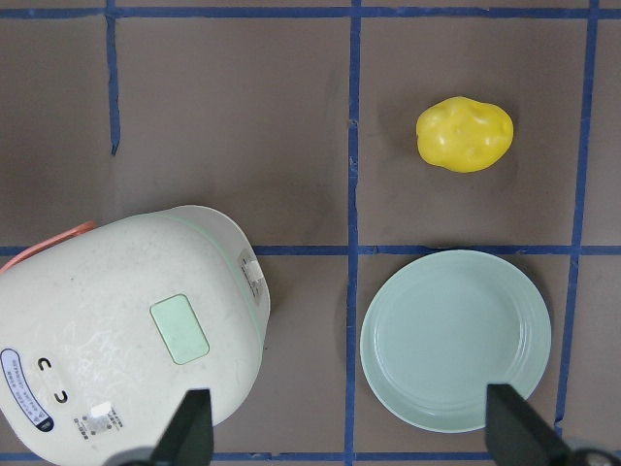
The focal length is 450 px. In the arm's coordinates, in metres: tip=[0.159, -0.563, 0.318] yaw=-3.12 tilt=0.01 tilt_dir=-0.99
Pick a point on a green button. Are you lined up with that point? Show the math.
Green button: pixel (173, 315)
Where the gripper would land: (326, 261)
Error right in the image ≈ -0.106 m
Error up in the image ≈ -0.006 m
Image right, in the arm's axes = (cos(yaw), sin(yaw)) = (cos(-3.12), sin(-3.12)) = (-1.000, -0.022)
Image up, in the arm's axes = (-sin(yaw), cos(yaw)) = (0.022, -1.000)
Move = error right × image right + error up × image up = -0.106 × (-1.000, -0.022) + (-0.006) × (0.022, -1.000) = (0.106, 0.008) m
New position = tip + move = (0.159, -0.563) + (0.106, 0.008) = (0.265, -0.555) m
Distance to move = √(0.106² + 0.008²) = 0.106 m
Lined up (within 0.02 m)? 0.106 ≥ 0.02, so no
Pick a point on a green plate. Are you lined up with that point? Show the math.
Green plate: pixel (456, 324)
Where the gripper would land: (326, 261)
Error right in the image ≈ 0.140 m
Error up in the image ≈ -0.072 m
Image right, in the arm's axes = (cos(yaw), sin(yaw)) = (cos(-3.12), sin(-3.12)) = (-1.000, -0.022)
Image up, in the arm's axes = (-sin(yaw), cos(yaw)) = (0.022, -1.000)
Move = error right × image right + error up × image up = 0.140 × (-1.000, -0.022) + (-0.072) × (0.022, -1.000) = (-0.142, 0.069) m
New position = tip + move = (0.159, -0.563) + (-0.142, 0.069) = (0.017, -0.494) m
Distance to move = √((-0.142)² + 0.069²) = 0.158 m
Lined up (within 0.02 m)? 0.158 ≥ 0.02, so no
